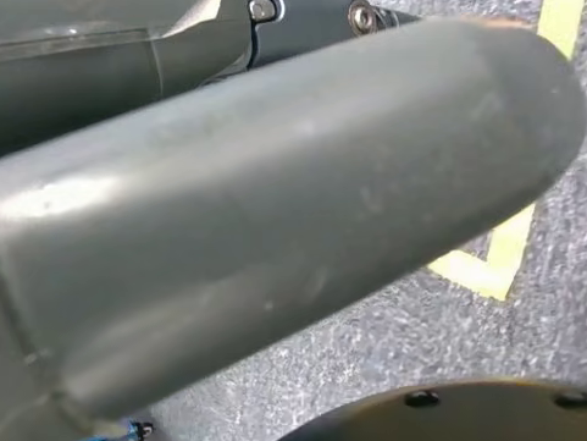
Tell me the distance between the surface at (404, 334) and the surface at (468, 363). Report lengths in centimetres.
9.0 cm
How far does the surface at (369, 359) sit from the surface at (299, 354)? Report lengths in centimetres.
14.5 cm
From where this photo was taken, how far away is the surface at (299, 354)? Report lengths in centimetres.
81.3 cm
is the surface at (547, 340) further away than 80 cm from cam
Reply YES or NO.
NO
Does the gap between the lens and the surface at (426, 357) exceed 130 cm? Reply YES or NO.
NO
